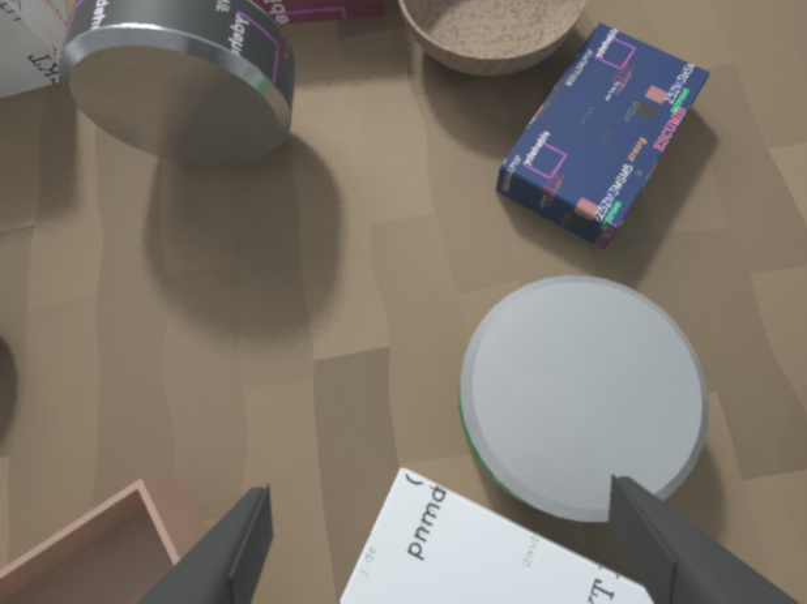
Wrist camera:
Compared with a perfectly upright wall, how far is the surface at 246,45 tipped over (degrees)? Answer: 36
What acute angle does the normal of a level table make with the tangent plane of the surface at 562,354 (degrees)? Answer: 90
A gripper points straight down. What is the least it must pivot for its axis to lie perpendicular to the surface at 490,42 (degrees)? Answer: 0
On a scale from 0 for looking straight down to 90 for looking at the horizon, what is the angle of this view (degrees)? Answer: 17
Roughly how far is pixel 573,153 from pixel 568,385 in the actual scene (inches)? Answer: 4.0
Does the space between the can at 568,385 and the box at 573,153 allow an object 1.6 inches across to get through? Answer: No.
